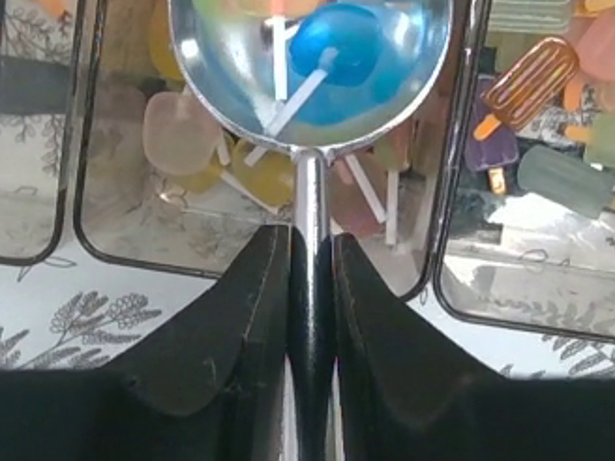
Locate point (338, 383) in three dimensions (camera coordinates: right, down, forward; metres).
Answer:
(0.005, 0.024, 0.120)

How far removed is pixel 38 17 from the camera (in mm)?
208

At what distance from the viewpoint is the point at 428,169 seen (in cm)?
18.4

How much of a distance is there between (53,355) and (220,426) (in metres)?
0.187

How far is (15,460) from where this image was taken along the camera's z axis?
3.3 centimetres

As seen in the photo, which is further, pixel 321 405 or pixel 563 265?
pixel 563 265

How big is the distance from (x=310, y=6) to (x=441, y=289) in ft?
0.217

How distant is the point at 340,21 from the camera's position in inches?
5.52

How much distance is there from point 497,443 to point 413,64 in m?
0.116

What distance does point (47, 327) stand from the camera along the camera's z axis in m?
0.229

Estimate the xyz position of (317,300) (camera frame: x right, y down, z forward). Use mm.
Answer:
(2, 12, 126)

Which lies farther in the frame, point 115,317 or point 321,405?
point 115,317

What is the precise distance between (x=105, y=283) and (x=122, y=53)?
79mm

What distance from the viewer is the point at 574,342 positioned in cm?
22.3

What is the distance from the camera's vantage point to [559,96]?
0.674 ft

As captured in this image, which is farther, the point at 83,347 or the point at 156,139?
the point at 83,347

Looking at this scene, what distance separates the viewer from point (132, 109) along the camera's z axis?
0.183 metres

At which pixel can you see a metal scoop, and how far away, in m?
(312, 77), 0.142 m
